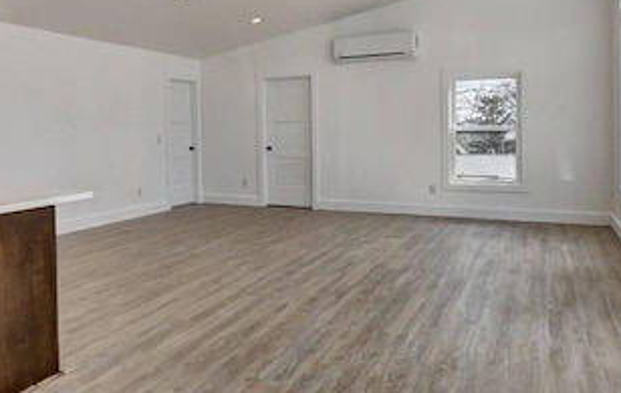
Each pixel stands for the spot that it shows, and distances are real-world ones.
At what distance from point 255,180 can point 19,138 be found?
12.4ft

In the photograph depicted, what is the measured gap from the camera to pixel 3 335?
243cm

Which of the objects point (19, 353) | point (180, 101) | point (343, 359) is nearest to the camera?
point (19, 353)

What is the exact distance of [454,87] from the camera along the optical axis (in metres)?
7.60

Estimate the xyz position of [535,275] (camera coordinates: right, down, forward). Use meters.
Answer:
(1.70, 0.59, 4.89)

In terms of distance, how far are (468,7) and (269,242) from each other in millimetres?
3928

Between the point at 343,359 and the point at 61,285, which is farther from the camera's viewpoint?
the point at 61,285

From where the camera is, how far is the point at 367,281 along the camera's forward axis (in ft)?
15.0

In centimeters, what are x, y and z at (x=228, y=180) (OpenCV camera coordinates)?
(-131, -26, 888)

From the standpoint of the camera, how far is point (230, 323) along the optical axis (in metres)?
3.51

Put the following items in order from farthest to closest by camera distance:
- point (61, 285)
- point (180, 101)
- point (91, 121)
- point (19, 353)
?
point (180, 101) → point (91, 121) → point (61, 285) → point (19, 353)

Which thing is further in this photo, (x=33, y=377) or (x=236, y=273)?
(x=236, y=273)

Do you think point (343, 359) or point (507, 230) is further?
point (507, 230)

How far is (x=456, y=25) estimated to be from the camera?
24.4 ft

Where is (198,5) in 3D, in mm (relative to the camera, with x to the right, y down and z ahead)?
(-1234, -2092, 6052)

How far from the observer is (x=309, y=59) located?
8212 millimetres

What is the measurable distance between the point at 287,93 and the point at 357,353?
19.3 feet

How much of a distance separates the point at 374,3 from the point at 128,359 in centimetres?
588

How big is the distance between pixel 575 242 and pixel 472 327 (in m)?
3.05

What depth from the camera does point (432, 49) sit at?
756cm

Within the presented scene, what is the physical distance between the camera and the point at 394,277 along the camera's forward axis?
469cm

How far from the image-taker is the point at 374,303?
4005mm

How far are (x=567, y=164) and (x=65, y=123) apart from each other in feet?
19.1
